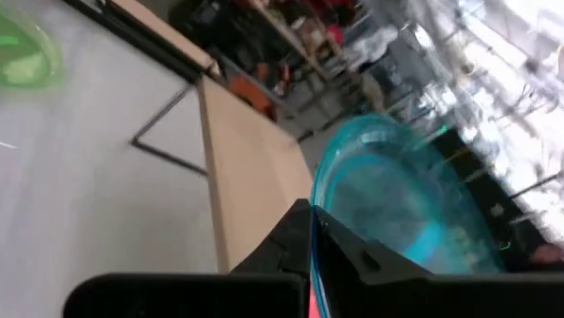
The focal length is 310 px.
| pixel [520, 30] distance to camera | 3.30 meters |
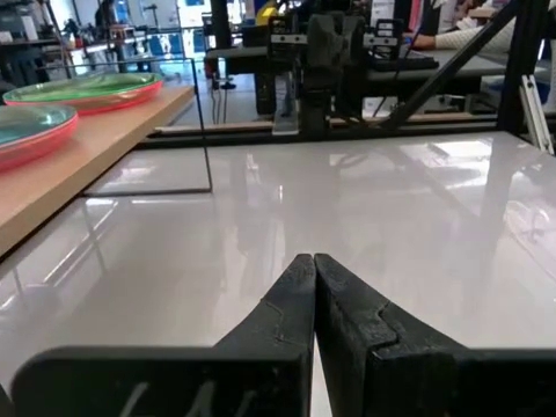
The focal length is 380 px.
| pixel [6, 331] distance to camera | 0.32 meters |
